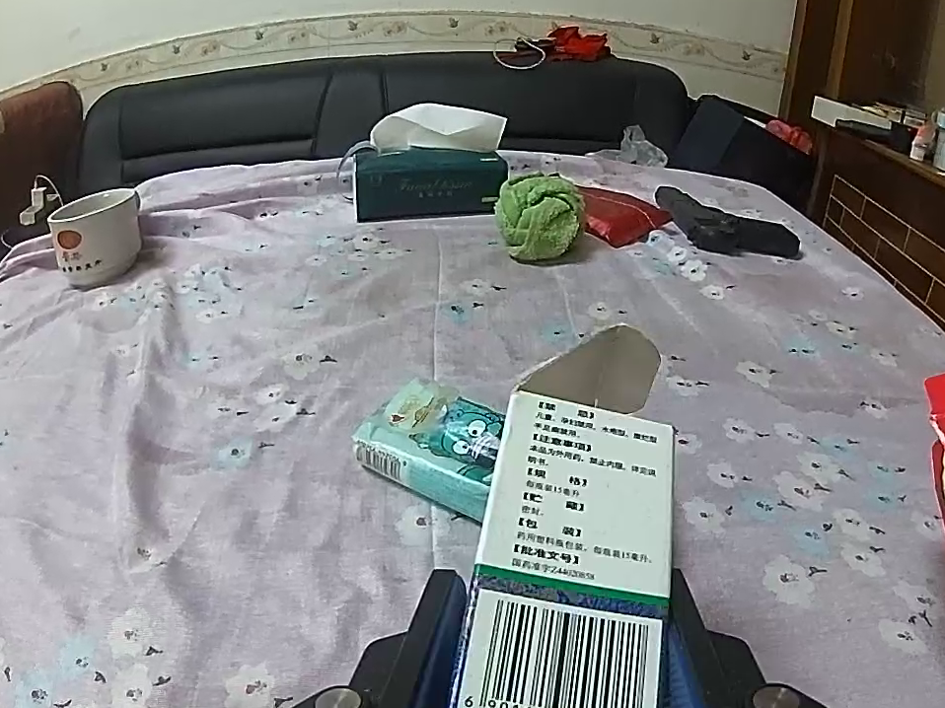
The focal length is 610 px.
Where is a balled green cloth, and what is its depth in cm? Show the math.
Location: (537, 220)
Endpoints: (496, 218), (582, 218)
Size in pixels = 582 − 496 = 86 px
Actual size ≈ 6.8 cm
Distance = focal length × actual size ÷ size in pixels = 610 × 6.8 ÷ 86 = 48.2 cm
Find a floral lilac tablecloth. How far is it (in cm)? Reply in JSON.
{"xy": [166, 404], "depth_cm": 27.2}
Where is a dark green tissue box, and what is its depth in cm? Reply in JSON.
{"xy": [427, 182], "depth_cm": 51.1}
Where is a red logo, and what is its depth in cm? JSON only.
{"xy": [68, 241], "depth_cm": 35.3}
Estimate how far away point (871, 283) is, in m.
0.502
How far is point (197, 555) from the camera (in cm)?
20.4
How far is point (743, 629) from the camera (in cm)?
20.9
